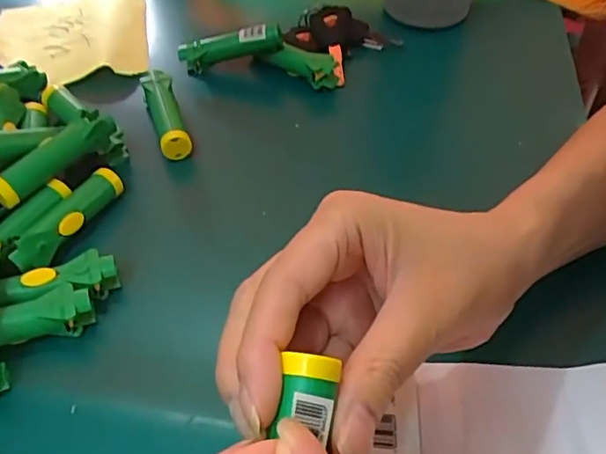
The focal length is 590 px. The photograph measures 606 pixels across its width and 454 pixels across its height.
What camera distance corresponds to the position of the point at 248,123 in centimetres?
45.3

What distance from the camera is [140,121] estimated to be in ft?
1.391

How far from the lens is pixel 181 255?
1.209 feet

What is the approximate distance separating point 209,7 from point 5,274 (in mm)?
420

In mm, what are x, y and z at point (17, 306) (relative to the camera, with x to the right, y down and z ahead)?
(-141, 39, 291)

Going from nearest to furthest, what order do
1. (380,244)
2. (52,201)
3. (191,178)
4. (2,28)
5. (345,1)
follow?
(380,244), (52,201), (191,178), (2,28), (345,1)

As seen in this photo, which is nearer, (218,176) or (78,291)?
(78,291)

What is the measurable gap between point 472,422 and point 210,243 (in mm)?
201

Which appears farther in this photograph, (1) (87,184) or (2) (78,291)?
(1) (87,184)

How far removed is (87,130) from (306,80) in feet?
0.545

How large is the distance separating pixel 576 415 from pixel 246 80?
0.330m

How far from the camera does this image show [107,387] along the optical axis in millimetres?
294

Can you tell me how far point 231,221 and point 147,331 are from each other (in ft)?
0.380

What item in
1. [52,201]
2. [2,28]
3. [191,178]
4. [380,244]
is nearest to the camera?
[380,244]

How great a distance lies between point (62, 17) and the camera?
19.96 inches

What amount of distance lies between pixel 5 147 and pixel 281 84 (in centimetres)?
20.6

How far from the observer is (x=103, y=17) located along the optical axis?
0.497 meters

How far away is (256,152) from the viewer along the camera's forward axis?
1.446 ft

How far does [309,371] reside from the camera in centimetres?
16.8

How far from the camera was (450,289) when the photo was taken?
0.198m

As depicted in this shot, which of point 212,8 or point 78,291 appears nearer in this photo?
point 78,291

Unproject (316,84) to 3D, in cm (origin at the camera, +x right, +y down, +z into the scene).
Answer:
(1.0, -10.6, 43.5)

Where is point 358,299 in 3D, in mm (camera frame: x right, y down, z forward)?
(21, 28, 223)
